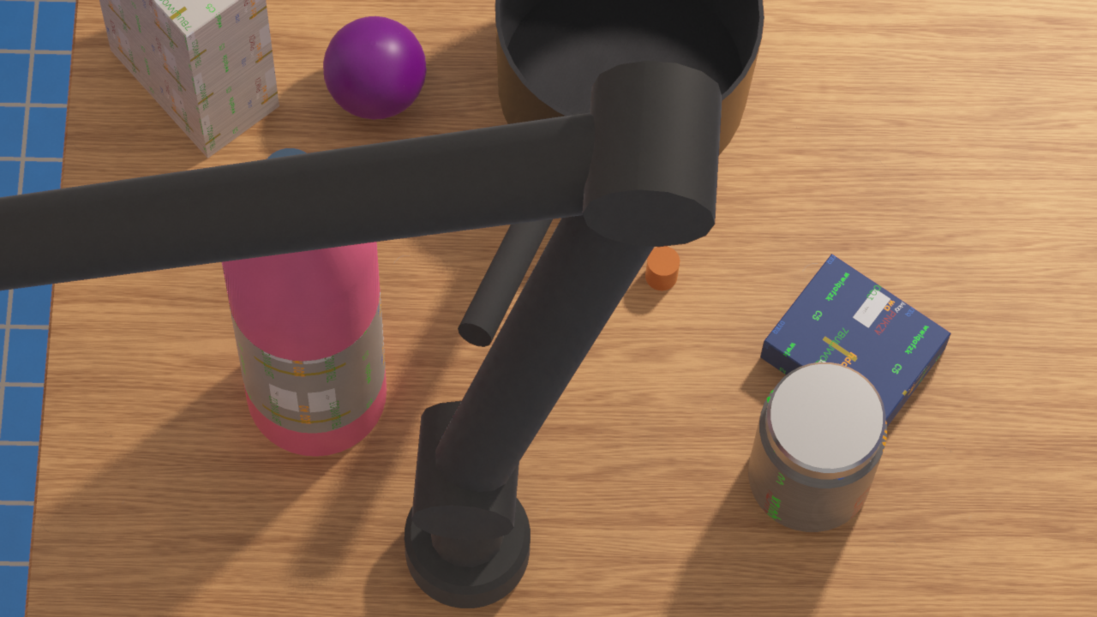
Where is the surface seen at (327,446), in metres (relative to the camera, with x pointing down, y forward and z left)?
(0.085, 1.867, 0.136)

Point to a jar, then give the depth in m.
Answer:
(818, 446), 1.780 m

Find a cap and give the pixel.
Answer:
(662,268)

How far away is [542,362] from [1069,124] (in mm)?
602

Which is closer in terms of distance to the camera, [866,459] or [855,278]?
[866,459]

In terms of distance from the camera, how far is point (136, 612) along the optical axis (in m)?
1.84

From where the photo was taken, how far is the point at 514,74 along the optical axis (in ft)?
6.19

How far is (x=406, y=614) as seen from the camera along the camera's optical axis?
184.2 cm

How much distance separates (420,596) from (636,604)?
132 millimetres

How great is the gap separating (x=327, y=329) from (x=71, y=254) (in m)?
0.29

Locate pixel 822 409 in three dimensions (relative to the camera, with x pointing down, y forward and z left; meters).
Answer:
(0.060, 1.789, -0.162)

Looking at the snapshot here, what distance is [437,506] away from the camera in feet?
5.56

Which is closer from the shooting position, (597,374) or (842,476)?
(842,476)

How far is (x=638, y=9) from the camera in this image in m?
2.01

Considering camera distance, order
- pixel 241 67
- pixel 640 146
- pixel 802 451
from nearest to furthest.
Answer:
pixel 640 146
pixel 802 451
pixel 241 67

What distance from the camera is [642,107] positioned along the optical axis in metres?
1.32

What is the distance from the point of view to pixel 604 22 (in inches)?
78.90

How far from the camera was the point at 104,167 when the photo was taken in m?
1.96

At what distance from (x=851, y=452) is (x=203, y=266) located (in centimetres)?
44.1
